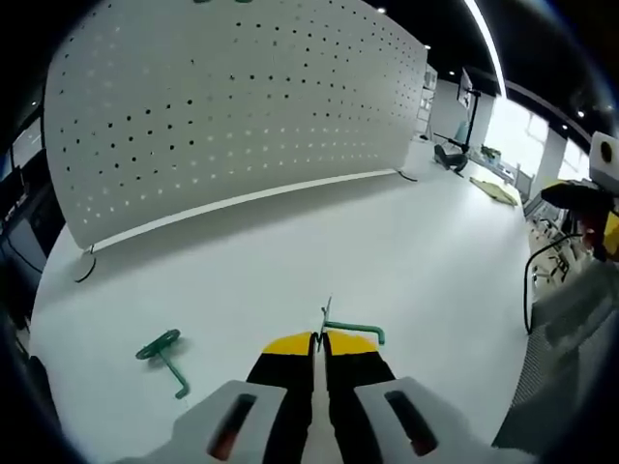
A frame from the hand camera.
When you look at this picture and think about how far things are from the camera, which would you say is nearer, point <421, 353> or point <484, 276>?
point <421, 353>
Estimate how far from the lens point <427, 284> is. (Unit: inches) Digits only.
7.8
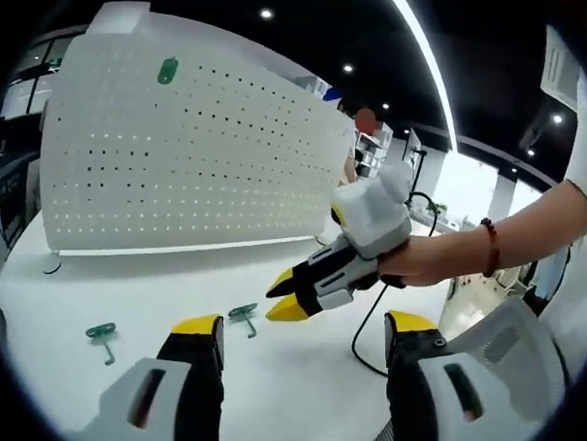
When you look at this picture and think about how far things are from the camera, which would you say is nearer, point <429, 175> or point <349, 393>?
point <349, 393>
Estimate how far from the lens point <395, 274> is. (Unit: inches) Digits only.
7.5
